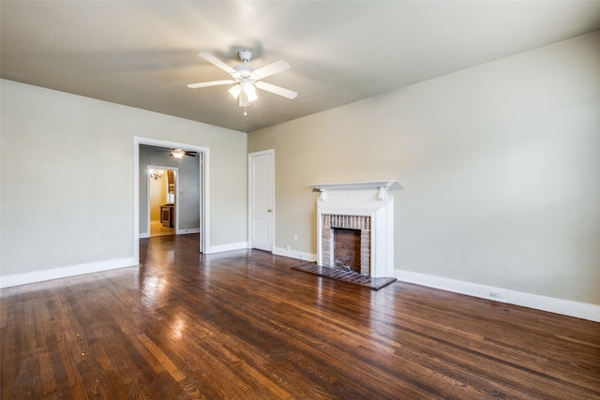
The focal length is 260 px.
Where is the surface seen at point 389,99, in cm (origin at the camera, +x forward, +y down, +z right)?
(405, -153, 137)

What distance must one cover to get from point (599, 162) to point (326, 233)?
3356mm

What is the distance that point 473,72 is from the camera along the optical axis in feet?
10.8

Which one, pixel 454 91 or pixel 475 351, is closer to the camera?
pixel 475 351

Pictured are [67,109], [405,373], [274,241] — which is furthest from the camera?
[274,241]

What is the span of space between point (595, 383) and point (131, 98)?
607cm

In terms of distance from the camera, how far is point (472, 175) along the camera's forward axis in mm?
3326

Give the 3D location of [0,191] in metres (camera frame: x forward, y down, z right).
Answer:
(3.59, -0.11, -4.06)

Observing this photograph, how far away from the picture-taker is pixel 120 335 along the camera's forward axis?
235cm

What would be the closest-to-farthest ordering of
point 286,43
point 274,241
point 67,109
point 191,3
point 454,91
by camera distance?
1. point 191,3
2. point 286,43
3. point 454,91
4. point 67,109
5. point 274,241

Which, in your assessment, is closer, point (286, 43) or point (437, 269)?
point (286, 43)

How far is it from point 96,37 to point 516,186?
15.7ft

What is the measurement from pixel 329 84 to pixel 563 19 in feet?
7.86

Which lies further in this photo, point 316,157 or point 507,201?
point 316,157

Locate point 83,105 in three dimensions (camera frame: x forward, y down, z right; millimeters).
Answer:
(4250, -1519, -3467)

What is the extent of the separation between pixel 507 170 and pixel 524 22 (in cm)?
148

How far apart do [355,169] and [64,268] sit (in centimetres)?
486

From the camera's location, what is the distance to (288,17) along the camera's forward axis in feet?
7.69

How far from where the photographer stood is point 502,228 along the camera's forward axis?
312 cm

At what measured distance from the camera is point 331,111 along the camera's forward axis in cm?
479

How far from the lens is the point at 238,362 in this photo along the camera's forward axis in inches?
77.9

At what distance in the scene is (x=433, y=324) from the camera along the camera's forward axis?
256 centimetres

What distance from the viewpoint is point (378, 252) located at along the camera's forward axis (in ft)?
13.1
